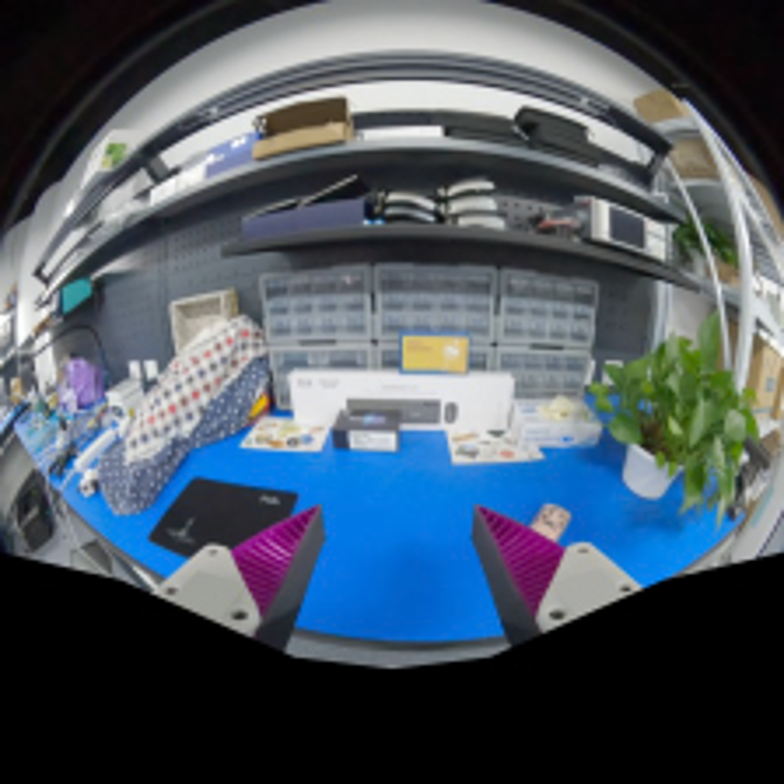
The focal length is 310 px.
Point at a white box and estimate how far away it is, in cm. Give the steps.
Position in the image: (484, 400)
Edge pixels: (292, 400), (509, 400)
Size in pixels = 509 − 292 = 217 px
Actual size ≈ 53.1 cm
Depth = focal length × actual size ÷ size in pixels = 310 × 53.1 ÷ 217 = 75.9 cm
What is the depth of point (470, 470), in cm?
59.3
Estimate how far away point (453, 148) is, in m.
0.503
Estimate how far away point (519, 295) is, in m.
0.660
